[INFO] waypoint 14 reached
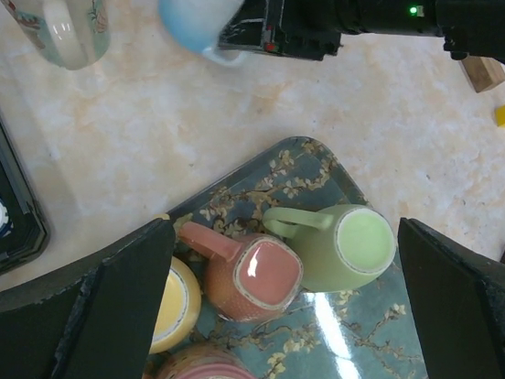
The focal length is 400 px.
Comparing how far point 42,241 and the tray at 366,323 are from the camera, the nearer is point 42,241.
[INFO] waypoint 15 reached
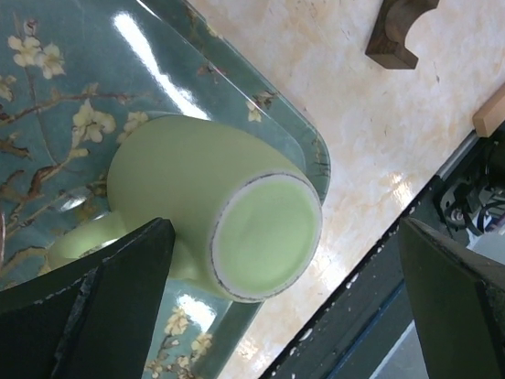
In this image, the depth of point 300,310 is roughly 0.34 m.
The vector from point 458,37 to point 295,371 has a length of 0.34 m.
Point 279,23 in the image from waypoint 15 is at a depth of 0.26 m.
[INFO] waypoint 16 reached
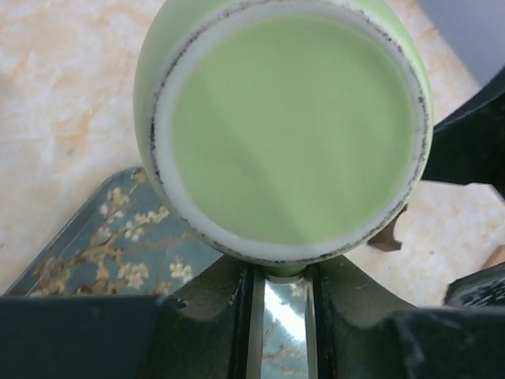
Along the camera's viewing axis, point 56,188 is 0.39 m out.
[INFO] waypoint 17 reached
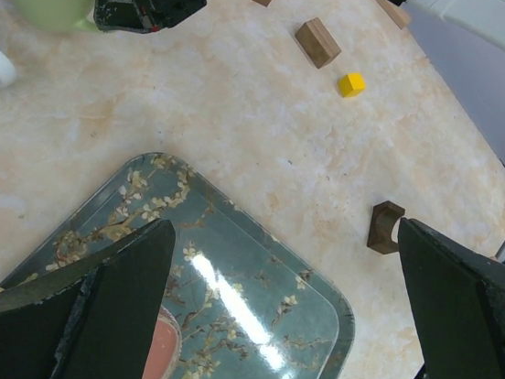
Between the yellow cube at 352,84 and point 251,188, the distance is 0.22 m.
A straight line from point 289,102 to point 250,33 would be 0.11 m long.
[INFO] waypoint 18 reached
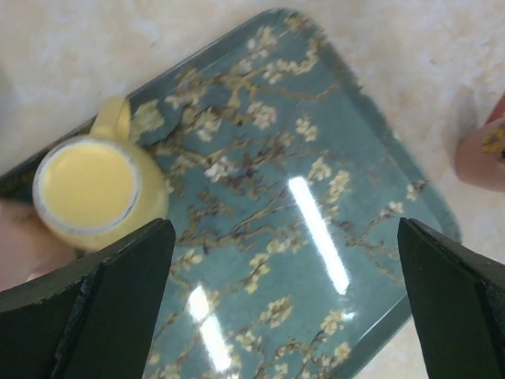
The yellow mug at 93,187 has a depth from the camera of 0.23 m.
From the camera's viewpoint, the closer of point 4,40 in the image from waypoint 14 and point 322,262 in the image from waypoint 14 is point 322,262 in the image from waypoint 14.
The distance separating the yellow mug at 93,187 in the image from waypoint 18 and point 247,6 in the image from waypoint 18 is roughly 0.24 m.
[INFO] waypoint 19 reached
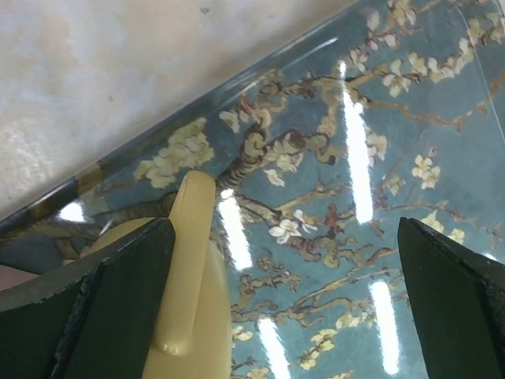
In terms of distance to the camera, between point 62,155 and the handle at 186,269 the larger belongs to point 62,155.
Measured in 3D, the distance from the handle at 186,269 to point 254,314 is 0.11 m.
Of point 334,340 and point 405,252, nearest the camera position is point 405,252.
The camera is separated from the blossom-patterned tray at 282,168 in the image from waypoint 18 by 0.36 m.
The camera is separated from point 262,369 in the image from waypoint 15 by 0.33 m.
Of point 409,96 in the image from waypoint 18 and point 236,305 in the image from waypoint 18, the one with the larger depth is point 409,96 in the image from waypoint 18.
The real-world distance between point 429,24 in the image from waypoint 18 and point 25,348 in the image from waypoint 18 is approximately 0.46 m.
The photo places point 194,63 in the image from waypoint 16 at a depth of 0.07 m.
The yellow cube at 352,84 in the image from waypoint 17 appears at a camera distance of 0.54 m.
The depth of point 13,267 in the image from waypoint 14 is 0.35 m.
